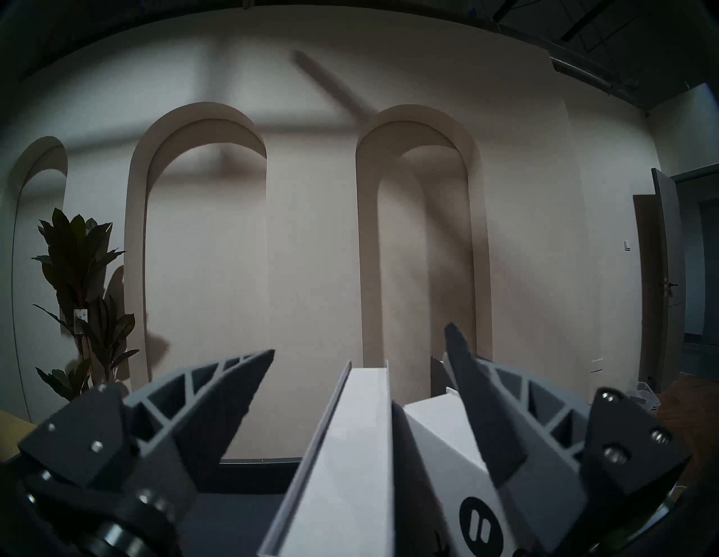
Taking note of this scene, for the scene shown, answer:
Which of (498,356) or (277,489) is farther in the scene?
(498,356)

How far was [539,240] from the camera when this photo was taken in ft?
5.380

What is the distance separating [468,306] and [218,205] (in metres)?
1.693

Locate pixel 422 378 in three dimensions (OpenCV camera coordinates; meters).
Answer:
(0.427, 0.625, 1.715)

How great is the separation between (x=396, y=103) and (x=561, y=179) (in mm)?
1234

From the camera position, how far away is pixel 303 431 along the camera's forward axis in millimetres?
1437

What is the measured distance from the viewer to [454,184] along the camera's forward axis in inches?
70.33

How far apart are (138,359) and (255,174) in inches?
50.72

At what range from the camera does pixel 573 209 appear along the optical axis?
5.541 feet

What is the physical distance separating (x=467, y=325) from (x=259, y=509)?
1.687 m

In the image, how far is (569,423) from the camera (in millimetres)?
65

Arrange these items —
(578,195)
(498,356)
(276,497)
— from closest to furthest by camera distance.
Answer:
(276,497)
(498,356)
(578,195)

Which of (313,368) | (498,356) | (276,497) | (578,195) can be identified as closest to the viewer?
(276,497)

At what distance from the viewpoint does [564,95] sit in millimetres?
1980

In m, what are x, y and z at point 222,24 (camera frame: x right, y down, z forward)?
(-0.868, -1.663, 1.411)

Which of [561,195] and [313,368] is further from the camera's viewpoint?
[561,195]

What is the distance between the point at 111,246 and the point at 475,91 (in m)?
2.398

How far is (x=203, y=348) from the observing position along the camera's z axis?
1.551 metres

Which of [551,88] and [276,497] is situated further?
[551,88]

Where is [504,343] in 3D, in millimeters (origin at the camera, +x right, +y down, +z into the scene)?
(896, 383, 1585)

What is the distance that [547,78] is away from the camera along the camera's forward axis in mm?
1727

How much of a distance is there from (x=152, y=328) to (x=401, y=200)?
1731 mm

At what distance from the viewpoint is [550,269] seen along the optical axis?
164.2cm
